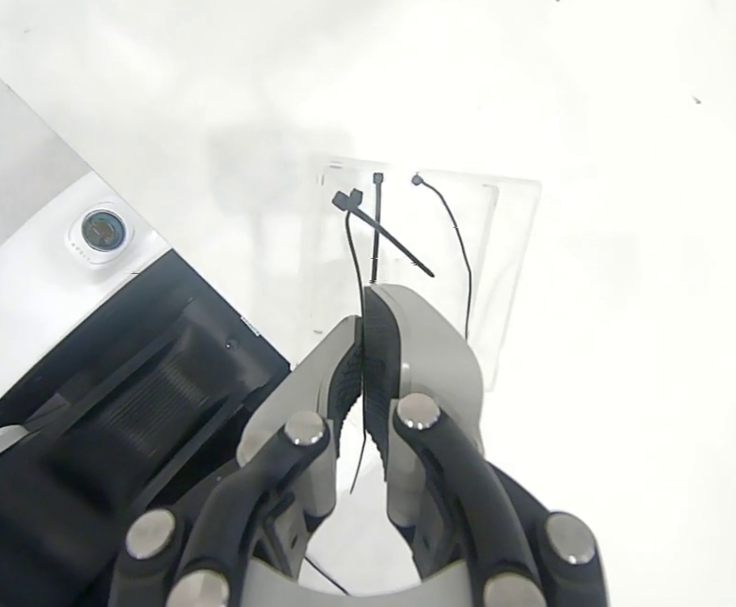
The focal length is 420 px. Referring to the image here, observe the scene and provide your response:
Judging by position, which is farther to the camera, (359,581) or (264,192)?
(359,581)

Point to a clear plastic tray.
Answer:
[508,219]

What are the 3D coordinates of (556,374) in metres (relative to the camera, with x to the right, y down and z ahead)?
(0.105, 0.040, 0.233)

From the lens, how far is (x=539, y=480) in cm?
25.3

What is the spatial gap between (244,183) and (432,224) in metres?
0.093

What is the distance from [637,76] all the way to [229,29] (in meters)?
0.183

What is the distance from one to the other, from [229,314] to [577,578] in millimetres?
678

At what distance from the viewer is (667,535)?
266 millimetres

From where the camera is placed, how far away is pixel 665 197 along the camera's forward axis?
0.679 feet

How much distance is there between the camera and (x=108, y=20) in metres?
0.182

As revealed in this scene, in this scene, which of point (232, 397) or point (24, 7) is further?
point (232, 397)

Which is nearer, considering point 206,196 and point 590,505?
point 206,196

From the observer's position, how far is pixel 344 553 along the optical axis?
3.621ft

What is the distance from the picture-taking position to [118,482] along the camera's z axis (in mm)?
526

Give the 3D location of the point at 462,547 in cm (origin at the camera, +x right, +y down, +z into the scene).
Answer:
(1.5, 3.9, 6.6)

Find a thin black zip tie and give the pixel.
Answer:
[354,259]

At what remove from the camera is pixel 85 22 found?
0.182 metres

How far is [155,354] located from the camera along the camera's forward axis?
60.5cm
